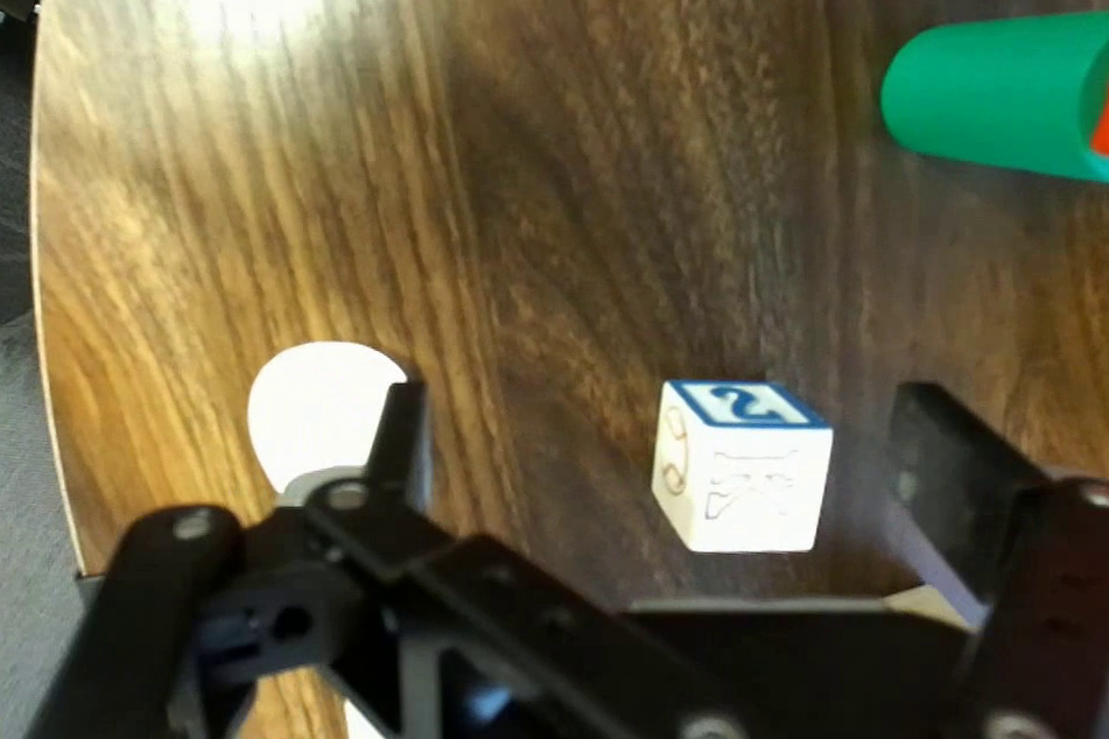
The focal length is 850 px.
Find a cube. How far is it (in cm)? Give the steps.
Pixel: (741, 437)
Endpoints: (655, 463), (826, 472)
Size in the image = √((826 - 655)² + (472 - 463)²) = 171 px
Physical size ≈ 4.0 cm
Depth = focal length · physical size / size in the image = 850 · 4.0 / 171 = 19.9 cm
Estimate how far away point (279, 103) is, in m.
0.183
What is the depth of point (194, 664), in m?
0.087
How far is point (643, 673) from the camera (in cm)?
7.5
